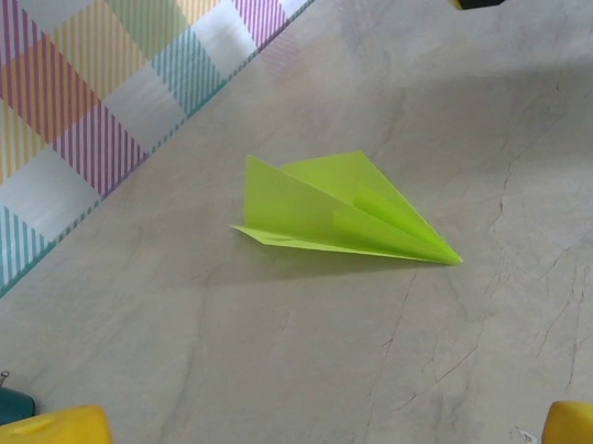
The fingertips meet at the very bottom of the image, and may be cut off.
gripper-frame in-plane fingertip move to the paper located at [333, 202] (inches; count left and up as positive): -0.3, -1.0
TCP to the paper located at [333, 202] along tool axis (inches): 9.4
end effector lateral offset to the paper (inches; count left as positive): -0.3
